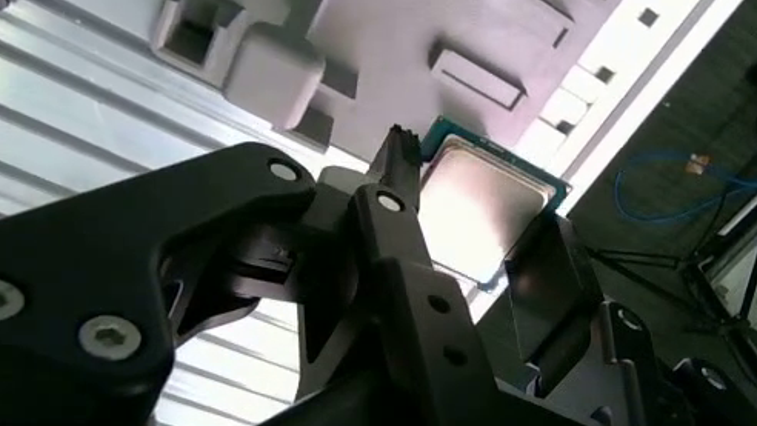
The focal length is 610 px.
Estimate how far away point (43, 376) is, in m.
0.060
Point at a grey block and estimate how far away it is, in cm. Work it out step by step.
Position in the image: (279, 69)
Opposite edges: (236, 57), (313, 95)
Span in the image = √((313 - 236)² + (95 - 57)²) = 86 px
Real span ≈ 2.9 cm
Distance from the camera = focal length · real span / span in the image = 610 · 2.9 / 86 = 20.6 cm
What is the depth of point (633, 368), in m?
0.103
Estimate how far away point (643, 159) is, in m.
1.380
